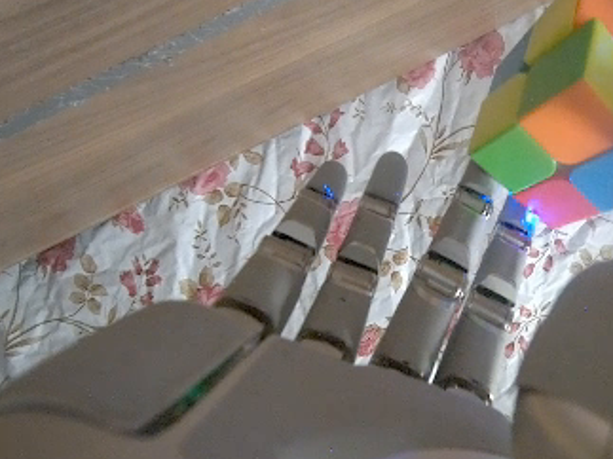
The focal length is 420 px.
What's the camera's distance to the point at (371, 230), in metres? 0.151 metres
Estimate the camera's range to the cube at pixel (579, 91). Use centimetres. 10.2 centimetres
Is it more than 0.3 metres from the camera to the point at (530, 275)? Yes
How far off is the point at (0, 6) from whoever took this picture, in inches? 9.3 inches
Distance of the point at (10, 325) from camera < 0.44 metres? No
